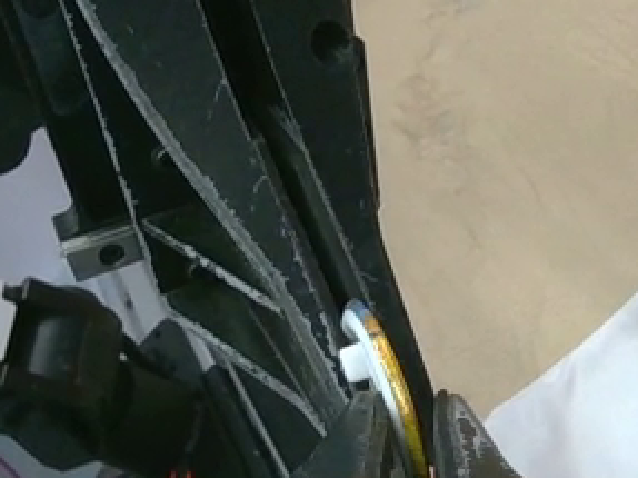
### What's the distance between the spot at pixel (452, 399) and the spot at pixel (138, 385)? I need it in centimetres.
41.4

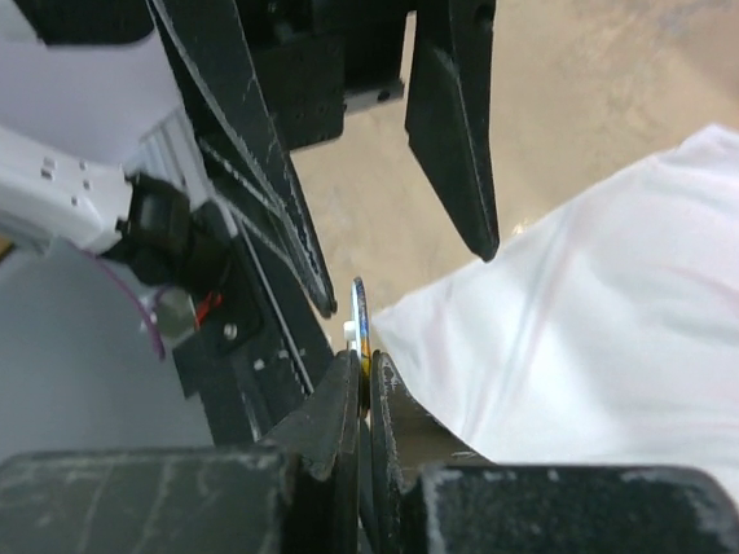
### What's the distance between the spot at pixel (67, 256) and the spot at pixel (309, 136)? I need it in centimetres.
64.3

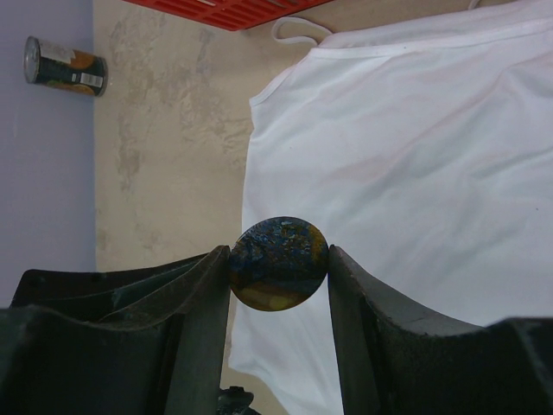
### What's the distance between the spot at pixel (352, 396) and the spot at pixel (97, 78)? I need it in centimetres.
67.8

